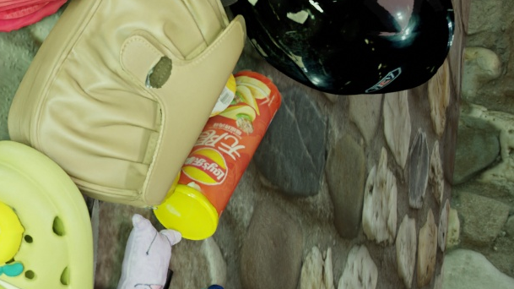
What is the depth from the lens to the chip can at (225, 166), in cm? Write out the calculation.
Edges: (268, 77), (177, 231)
Actual size parallel to the image plane: about 19.5 cm
Apparent size = sqrt((268 - 177)^2 + (231 - 77)^2) = 179 px
Focal length: about 770 px
Distance = focal length * actual size / apparent size = 770 * 19.5 / 179 = 83.9 cm
